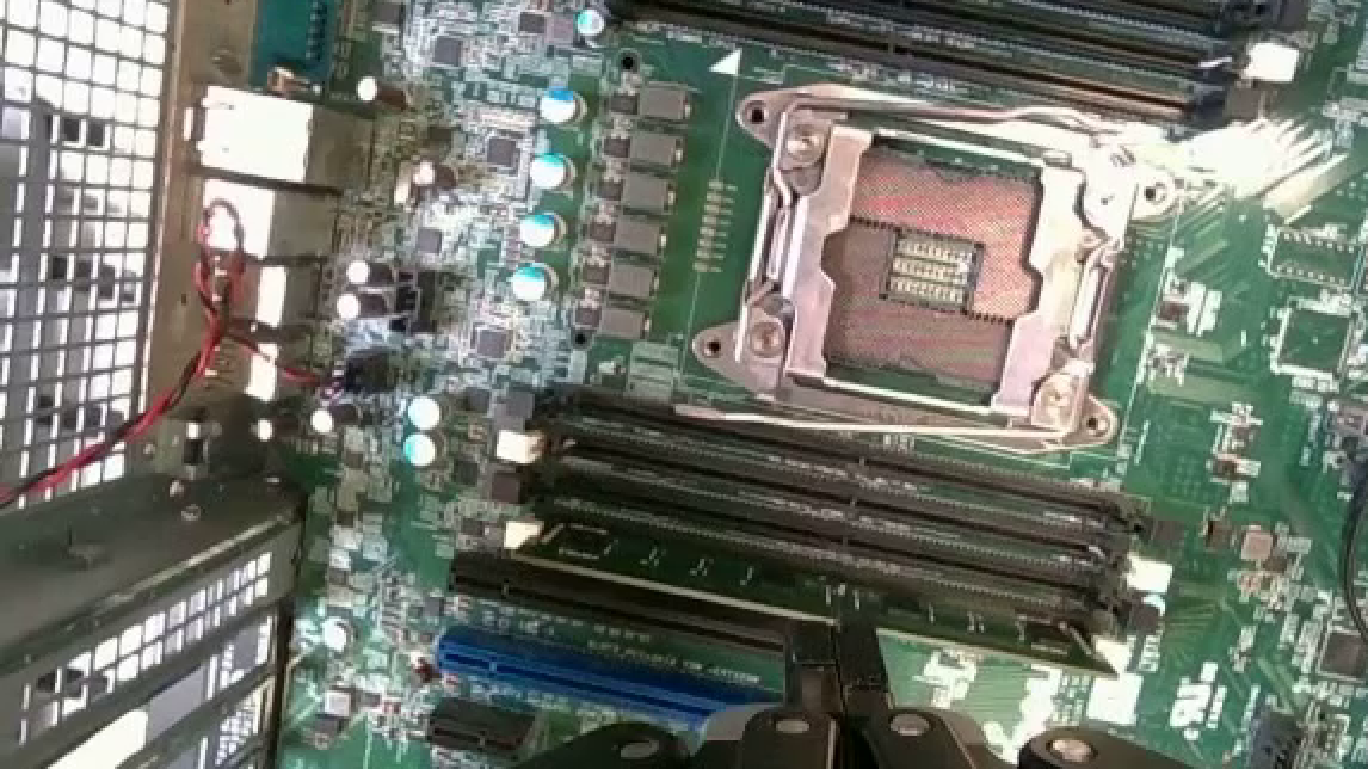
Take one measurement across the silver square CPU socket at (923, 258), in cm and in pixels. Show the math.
True span: about 8.2 cm
Edges: (759, 230), (1112, 292)
Apparent span = sqrt((1112 - 759)^2 + (292 - 230)^2) = 358 px
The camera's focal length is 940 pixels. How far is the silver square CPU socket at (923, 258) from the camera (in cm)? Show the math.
Distance = focal length * true span / apparent span = 940 * 8.2 / 358 = 21.5 cm
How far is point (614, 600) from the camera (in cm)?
22.6
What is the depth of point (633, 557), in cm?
22.0
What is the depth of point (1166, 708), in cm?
23.2
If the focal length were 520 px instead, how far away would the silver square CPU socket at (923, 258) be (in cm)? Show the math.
Distance = focal length * true span / apparent span = 520 * 8.2 / 358 = 11.9 cm
